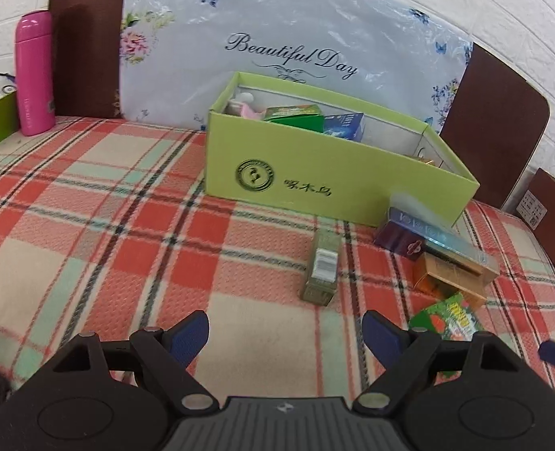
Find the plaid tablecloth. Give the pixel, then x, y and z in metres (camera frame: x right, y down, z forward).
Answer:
[108, 227], at (-0.148, 0.000, 0.232)

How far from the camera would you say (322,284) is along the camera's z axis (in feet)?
0.684

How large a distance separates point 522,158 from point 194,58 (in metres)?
0.561

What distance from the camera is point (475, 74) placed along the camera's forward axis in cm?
32.7

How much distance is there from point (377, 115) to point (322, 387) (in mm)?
344

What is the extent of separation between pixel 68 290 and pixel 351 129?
295 millimetres

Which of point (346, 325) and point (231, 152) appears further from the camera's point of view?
point (231, 152)

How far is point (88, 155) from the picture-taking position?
303 millimetres

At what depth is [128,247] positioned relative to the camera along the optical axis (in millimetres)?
222

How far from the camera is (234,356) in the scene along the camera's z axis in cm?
17.7

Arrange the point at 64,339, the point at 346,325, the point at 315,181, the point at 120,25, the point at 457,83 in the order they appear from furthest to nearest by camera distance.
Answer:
the point at 457,83 > the point at 120,25 > the point at 315,181 > the point at 346,325 > the point at 64,339

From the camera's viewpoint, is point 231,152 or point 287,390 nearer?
point 287,390

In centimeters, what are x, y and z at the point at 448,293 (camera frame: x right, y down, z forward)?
(16.3, 6.4, 24.8)

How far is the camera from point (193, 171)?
313 millimetres

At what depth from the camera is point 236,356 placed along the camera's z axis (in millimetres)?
178

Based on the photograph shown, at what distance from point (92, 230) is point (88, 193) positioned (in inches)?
2.20

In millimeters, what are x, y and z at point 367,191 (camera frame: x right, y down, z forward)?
(86, -33, 278)

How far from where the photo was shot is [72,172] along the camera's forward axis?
274mm
